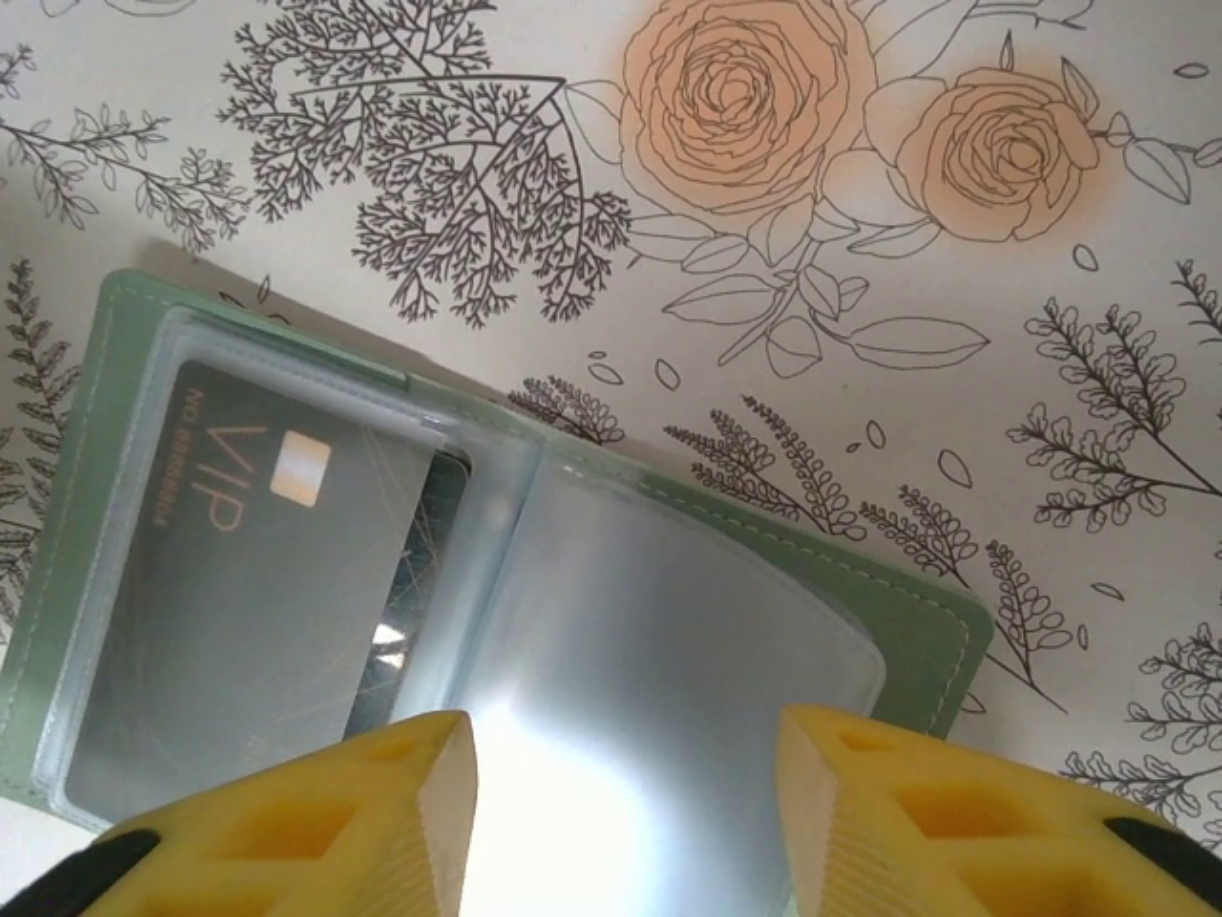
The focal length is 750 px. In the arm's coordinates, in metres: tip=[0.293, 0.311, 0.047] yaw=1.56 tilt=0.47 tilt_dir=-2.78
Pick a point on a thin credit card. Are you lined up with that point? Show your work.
Thin credit card: pixel (281, 505)
Where the gripper would land: (652, 680)
Offset right in the image: about -0.061 m
Offset up in the image: about 0.028 m
Image right, in the arm's axes = (cos(yaw), sin(yaw)) = (cos(1.56), sin(1.56)) = (0.011, 1.000)
Image up, in the arm's axes = (-sin(yaw), cos(yaw)) = (-1.000, 0.011)
Move = offset right * image right + offset up * image up = -0.061 * (0.011, 1.000) + 0.028 * (-1.000, 0.011) = (-0.029, -0.061) m
Target = tip + move = (0.293, 0.311) + (-0.029, -0.061) = (0.264, 0.250) m
Length of the move = sqrt((-0.029)^2 + (-0.061)^2) = 0.068 m
Lined up (within 0.02 m)? 0.068 >= 0.02, so no
